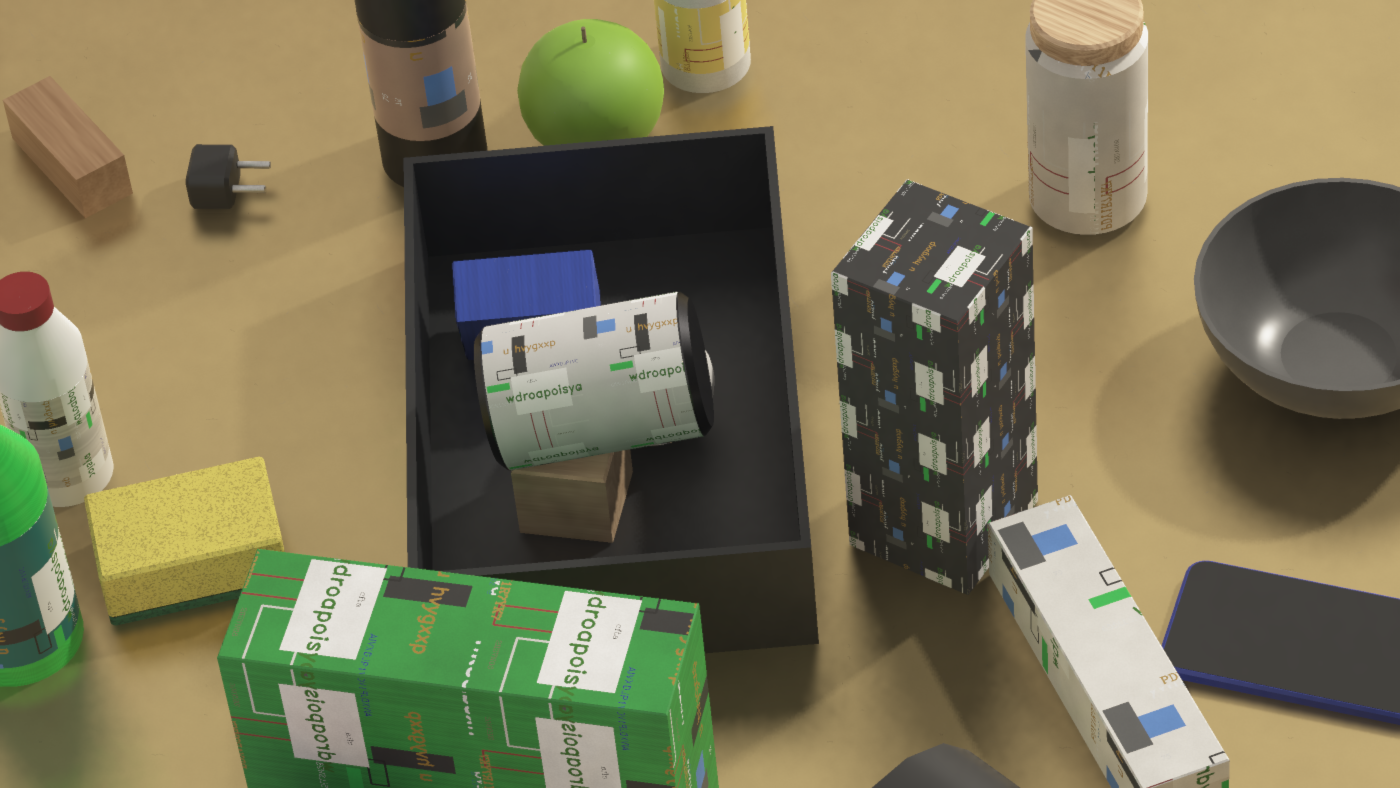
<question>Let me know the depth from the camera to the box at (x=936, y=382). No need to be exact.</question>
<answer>7 feet</answer>
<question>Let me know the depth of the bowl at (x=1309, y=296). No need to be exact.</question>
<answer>8 feet</answer>
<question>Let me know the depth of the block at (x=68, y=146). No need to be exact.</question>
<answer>8 feet</answer>
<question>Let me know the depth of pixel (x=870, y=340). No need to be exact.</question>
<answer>7 feet</answer>
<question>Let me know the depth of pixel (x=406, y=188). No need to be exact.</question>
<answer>8 feet</answer>
